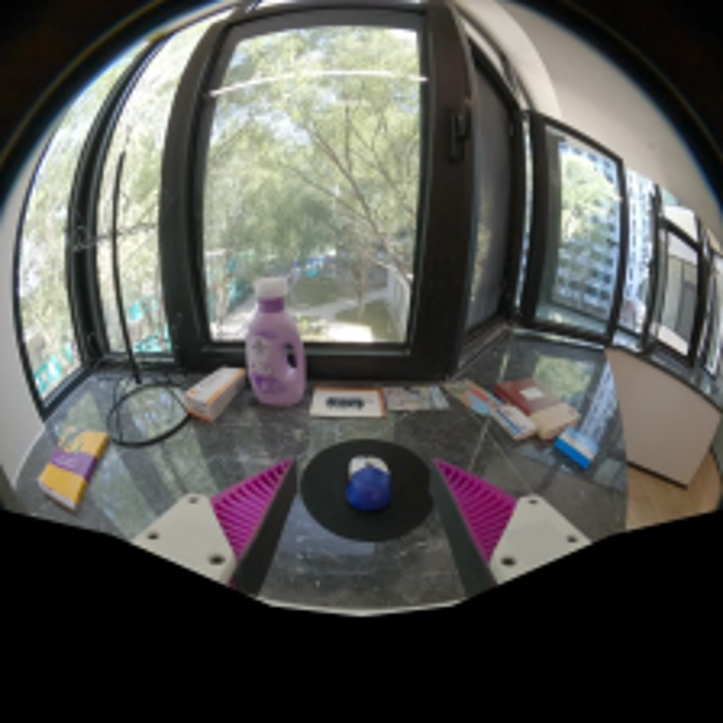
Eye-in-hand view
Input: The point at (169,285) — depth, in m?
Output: 0.567 m
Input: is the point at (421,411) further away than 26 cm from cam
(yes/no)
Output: yes
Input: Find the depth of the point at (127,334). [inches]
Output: 17.6 in
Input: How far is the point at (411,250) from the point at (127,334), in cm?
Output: 68.7 cm
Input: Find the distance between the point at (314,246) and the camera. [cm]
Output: 62.3 cm
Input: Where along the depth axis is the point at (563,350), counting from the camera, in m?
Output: 1.032 m
